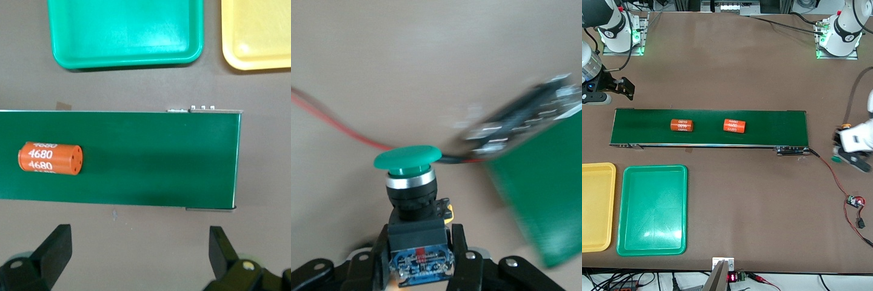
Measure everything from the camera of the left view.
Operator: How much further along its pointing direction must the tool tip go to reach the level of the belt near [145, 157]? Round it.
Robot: 0.21 m
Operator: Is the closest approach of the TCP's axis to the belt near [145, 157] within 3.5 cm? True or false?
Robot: True
